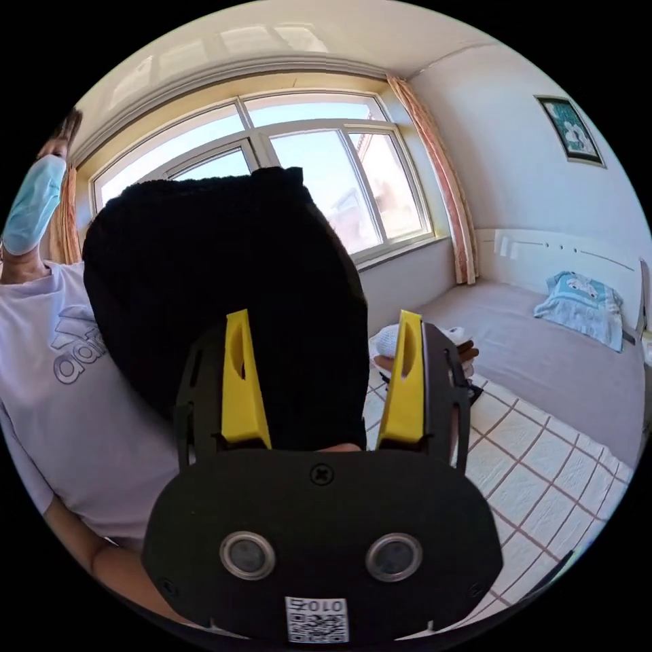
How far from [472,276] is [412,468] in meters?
2.228

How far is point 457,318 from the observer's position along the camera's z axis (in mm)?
1333

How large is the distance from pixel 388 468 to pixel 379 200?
2055mm

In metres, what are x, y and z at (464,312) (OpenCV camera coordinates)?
(1.189, -0.169, 1.340)

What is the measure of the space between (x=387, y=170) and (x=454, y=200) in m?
0.731

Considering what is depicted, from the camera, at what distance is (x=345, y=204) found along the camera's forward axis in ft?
4.690

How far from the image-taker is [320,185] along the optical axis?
1.304 meters

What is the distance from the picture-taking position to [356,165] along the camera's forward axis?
130.1 centimetres

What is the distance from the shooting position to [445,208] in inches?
58.08

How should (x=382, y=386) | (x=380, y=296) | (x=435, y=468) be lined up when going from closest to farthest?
(x=435, y=468), (x=382, y=386), (x=380, y=296)

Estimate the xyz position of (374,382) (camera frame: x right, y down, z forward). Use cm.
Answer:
(30.5, 29.8, 109.3)

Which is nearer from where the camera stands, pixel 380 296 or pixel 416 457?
pixel 416 457

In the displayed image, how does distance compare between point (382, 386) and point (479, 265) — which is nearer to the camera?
point (382, 386)

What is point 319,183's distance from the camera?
1.298m

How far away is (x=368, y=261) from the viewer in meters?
1.508

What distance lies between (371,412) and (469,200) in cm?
222.4

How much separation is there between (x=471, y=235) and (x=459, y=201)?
38.0cm

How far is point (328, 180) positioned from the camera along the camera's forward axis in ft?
4.305

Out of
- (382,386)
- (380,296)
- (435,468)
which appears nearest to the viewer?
(435,468)

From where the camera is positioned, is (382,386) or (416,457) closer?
(416,457)

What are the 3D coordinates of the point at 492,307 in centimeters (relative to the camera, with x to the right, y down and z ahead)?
(142.0, -21.5, 122.2)

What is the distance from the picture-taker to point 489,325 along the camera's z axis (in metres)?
1.082

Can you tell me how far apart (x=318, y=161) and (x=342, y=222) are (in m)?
0.600
